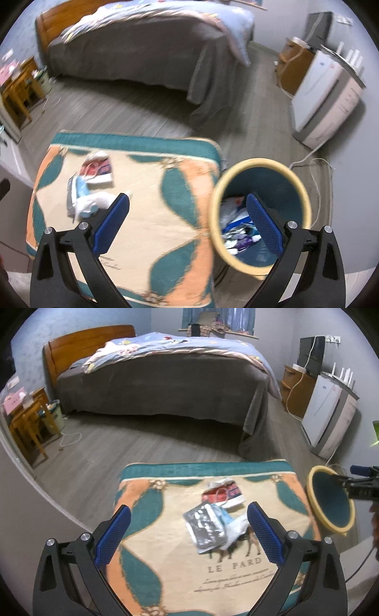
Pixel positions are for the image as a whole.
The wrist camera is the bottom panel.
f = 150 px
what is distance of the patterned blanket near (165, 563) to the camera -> ~9.1 in
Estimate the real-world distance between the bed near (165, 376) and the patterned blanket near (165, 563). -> ~30.7 in
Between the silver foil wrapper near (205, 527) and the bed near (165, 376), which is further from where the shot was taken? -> The bed
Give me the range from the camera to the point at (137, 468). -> ~14.8 in
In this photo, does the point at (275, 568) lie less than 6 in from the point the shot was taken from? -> Nope
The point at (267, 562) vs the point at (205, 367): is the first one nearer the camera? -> Yep
